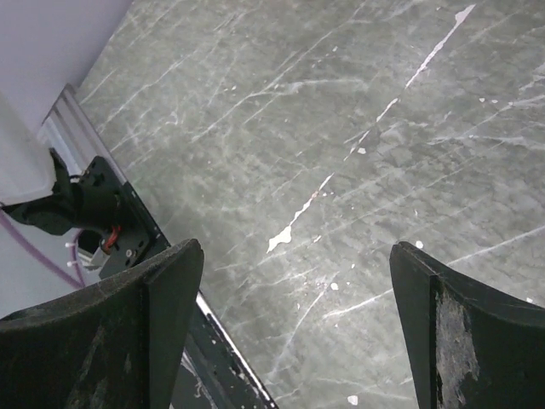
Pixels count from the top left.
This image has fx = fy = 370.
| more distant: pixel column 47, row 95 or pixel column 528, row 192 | pixel column 47, row 95 |
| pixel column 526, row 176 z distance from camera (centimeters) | 29 |
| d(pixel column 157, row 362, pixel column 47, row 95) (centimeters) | 76 |
